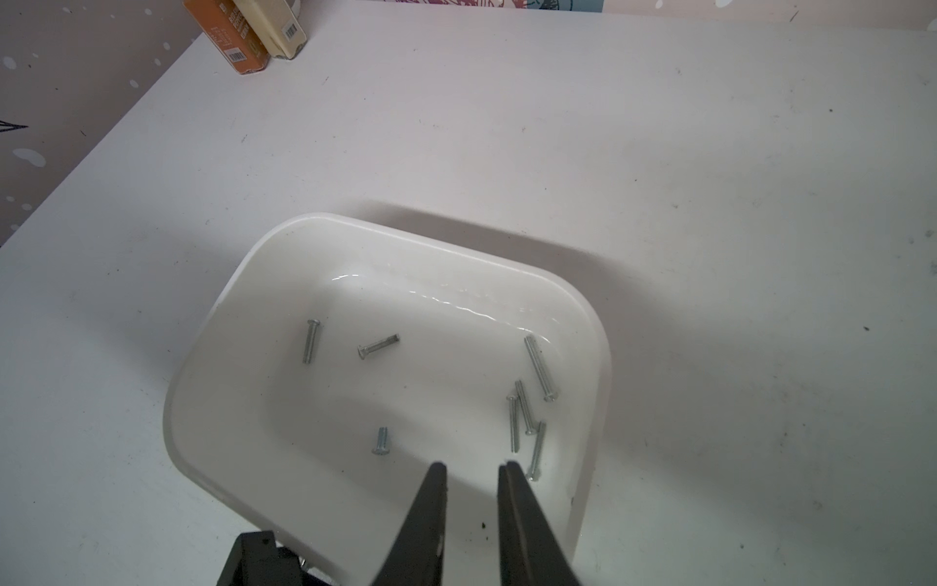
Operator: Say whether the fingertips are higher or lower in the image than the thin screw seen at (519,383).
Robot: Lower.
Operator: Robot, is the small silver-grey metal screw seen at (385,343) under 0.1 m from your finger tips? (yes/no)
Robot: No.
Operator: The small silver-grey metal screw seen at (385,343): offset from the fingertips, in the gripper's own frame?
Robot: Left 0.065 m, then down 0.059 m, then forward 0.148 m.
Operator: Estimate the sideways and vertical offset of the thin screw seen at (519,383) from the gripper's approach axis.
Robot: Right 0.034 m, then down 0.068 m.
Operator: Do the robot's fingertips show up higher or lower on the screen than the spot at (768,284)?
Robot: Lower.
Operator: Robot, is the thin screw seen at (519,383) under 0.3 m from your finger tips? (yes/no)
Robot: Yes.
